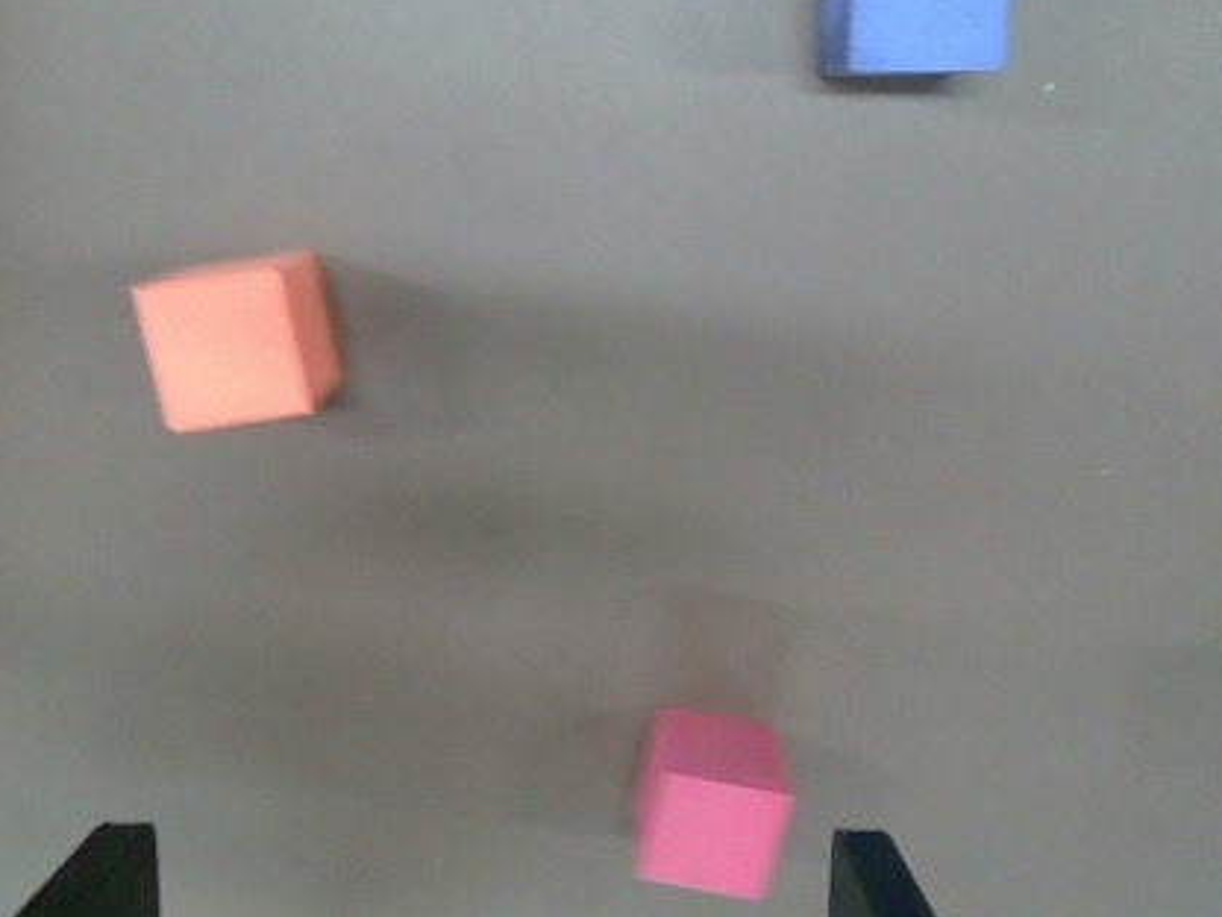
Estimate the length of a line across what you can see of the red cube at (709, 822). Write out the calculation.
Actual size ≈ 8.3 cm
Edges: (697, 889), (729, 715)
Size in the image = √((729 − 697)² + (889 − 715)²) = 177 px
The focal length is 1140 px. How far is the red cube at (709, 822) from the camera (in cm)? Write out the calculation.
Distance from the camera = focal length × actual size ÷ size in the image = 1140 × 8.3 ÷ 177 = 53.5 cm
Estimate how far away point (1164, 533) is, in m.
0.541
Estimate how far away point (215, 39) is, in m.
0.484
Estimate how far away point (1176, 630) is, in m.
0.555
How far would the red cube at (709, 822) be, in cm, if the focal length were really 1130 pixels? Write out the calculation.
Distance from the camera = focal length × actual size ÷ size in the image = 1130 × 8.3 ÷ 177 = 53.0 cm
